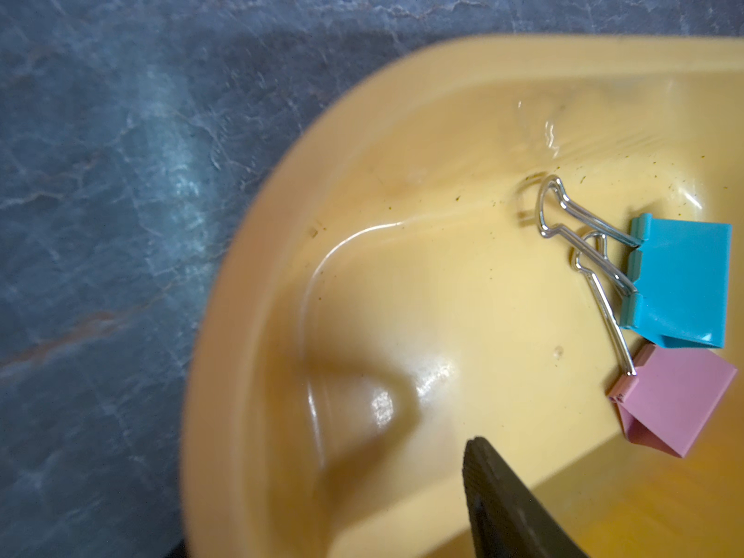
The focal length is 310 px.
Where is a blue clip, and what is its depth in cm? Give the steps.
Position in the image: (676, 310)
Opposite edges: (670, 347), (685, 221)
Apparent size = sqrt((685 - 670)^2 + (347 - 221)^2) = 127 px
Physical size ≈ 5.3 cm
Distance = focal length * physical size / apparent size = 310 * 5.3 / 127 = 12.9 cm
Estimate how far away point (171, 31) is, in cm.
8.3
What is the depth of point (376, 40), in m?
0.103
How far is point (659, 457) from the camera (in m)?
0.153
